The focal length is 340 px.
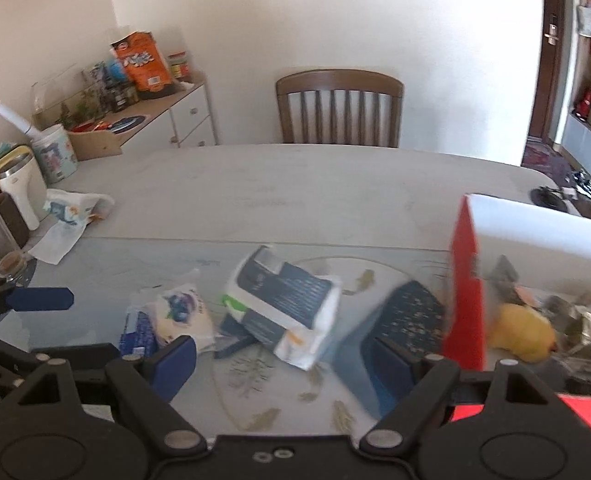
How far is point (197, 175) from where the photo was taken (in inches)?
24.06

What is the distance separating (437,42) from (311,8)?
0.456m

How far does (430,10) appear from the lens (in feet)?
3.033

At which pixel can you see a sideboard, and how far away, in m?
[181,117], 1.064 m

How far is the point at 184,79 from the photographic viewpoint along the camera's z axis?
3.769ft

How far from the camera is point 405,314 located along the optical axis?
0.340 metres

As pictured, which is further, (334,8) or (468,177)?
(334,8)

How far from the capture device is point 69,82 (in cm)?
82.6

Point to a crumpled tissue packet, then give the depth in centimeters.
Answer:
(70, 211), 46.6 centimeters

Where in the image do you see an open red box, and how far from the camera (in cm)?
(466,277), 26.4 cm

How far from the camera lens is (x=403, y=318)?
1.104 ft

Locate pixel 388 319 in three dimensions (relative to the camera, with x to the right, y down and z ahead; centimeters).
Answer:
(9.7, 8.1, 33.8)

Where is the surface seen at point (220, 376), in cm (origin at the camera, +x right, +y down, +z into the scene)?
(-7.1, 12.8, 29.9)

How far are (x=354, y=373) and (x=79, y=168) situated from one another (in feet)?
2.657

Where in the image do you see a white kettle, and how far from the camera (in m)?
[23,188], 0.482 m

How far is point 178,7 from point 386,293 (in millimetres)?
1274

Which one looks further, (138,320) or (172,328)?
(138,320)

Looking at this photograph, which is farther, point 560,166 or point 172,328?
point 560,166

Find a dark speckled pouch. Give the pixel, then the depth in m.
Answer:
[407, 314], 0.340 m

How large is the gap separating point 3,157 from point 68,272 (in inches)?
14.59

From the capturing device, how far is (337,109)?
121.9cm

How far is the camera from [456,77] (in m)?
1.063

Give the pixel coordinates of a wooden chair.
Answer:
[341,104]
